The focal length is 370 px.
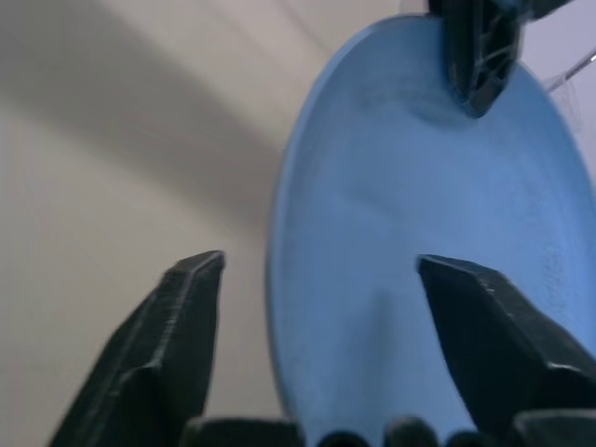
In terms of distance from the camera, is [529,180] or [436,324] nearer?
[436,324]

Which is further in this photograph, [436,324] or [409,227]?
[409,227]

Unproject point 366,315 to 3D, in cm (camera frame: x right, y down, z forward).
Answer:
(2.2, 2.8, 11.2)

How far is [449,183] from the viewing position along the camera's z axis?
0.153 metres

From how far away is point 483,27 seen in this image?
144 millimetres

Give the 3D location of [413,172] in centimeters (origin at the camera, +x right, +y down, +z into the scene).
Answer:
(4.6, -2.0, 14.0)

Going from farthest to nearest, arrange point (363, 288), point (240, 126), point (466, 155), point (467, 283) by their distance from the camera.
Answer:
point (240, 126) > point (466, 155) > point (363, 288) > point (467, 283)

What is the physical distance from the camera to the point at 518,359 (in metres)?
0.064

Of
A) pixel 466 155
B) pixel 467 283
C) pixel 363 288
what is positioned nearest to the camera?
pixel 467 283

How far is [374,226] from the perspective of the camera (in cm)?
12.3

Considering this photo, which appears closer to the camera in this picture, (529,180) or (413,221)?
(413,221)

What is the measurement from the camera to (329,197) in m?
0.114

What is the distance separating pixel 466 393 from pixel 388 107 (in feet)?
0.321

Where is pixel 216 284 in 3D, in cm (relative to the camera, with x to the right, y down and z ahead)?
(-1.9, 1.5, 9.0)

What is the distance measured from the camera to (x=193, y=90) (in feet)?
0.648

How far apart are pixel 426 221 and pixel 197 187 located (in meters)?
0.111

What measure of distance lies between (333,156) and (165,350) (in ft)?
0.259

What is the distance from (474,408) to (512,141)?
14.1 centimetres

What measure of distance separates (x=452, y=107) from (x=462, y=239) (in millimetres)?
56

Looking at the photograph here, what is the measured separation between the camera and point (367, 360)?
0.355 feet

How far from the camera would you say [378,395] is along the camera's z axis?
0.349 ft

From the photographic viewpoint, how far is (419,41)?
136 mm
